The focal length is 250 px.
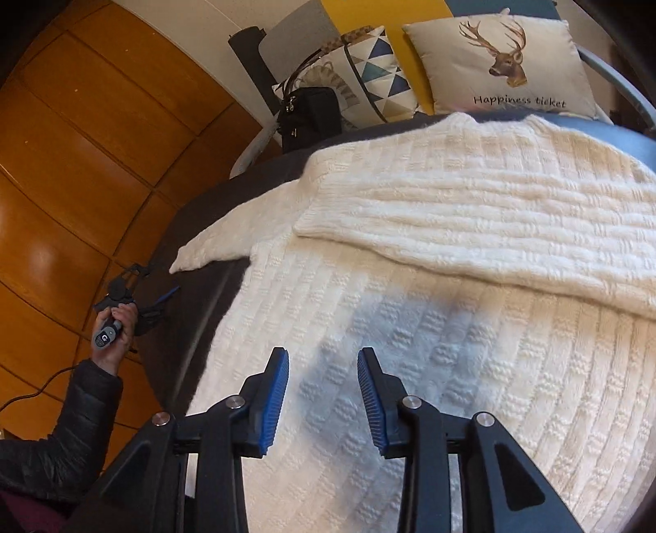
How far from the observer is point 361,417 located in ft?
0.47

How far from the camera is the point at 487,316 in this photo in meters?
0.13

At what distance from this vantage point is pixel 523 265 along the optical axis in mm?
122

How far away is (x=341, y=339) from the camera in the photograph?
0.589ft

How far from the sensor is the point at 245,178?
0.54 meters

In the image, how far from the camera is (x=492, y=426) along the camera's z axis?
0.06 m

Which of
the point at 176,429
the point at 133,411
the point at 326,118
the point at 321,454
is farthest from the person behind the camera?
the point at 133,411

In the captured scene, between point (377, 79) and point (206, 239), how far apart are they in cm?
63.5

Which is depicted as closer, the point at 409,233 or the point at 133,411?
the point at 409,233

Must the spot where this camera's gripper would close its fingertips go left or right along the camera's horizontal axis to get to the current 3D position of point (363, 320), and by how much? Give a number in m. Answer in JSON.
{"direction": "right", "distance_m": 0.028}

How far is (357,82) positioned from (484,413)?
2.667 ft

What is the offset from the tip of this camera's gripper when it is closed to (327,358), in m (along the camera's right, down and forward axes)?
(0.002, 0.015, 0.049)

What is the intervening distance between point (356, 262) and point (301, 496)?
0.19 meters

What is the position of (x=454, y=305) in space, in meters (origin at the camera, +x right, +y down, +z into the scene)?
(0.084, 0.012, 0.145)

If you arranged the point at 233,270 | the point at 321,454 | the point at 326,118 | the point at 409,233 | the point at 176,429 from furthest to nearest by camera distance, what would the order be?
1. the point at 326,118
2. the point at 233,270
3. the point at 409,233
4. the point at 321,454
5. the point at 176,429

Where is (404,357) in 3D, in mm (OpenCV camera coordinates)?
(51, 44, 148)

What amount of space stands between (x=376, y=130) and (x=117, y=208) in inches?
43.56

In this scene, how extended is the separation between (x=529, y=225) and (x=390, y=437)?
0.557ft

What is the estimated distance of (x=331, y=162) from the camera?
11.55 inches

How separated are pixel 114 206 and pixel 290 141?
82.4cm

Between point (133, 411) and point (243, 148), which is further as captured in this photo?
point (243, 148)

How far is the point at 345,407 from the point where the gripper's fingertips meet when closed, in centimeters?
5.0

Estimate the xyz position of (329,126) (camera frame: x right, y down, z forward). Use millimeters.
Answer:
(20, -486, 654)

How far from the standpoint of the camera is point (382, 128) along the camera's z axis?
0.31 meters

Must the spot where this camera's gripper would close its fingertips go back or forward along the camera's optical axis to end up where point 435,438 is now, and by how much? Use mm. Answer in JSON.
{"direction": "back", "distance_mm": 71}

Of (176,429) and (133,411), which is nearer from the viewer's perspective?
(176,429)

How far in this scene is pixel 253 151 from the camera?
0.79 meters
